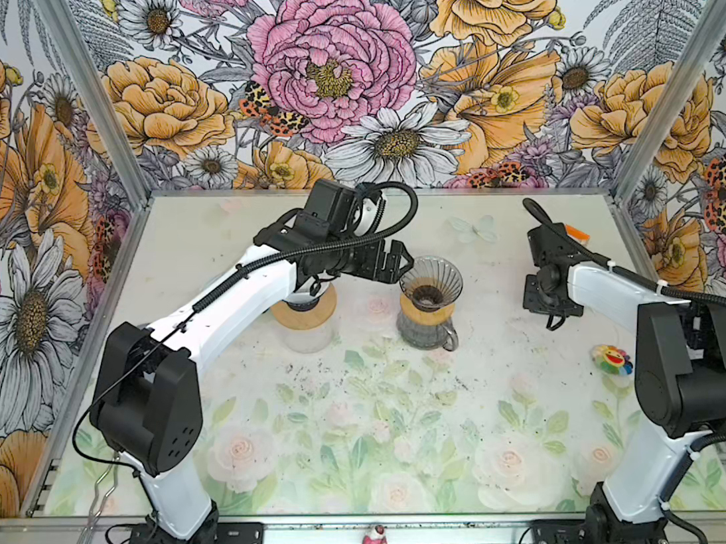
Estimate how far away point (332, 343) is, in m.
0.98
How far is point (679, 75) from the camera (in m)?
1.02
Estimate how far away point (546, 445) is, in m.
0.86
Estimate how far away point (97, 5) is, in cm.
92.4
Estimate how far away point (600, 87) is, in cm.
106.1
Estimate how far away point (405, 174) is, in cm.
124.3
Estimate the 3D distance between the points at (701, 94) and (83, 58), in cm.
121.1
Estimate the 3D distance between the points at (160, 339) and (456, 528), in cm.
57.9
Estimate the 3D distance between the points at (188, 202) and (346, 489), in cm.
76.8
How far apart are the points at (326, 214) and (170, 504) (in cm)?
38.7
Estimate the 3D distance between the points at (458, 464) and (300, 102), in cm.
77.2
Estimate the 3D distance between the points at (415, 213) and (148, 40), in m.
0.68
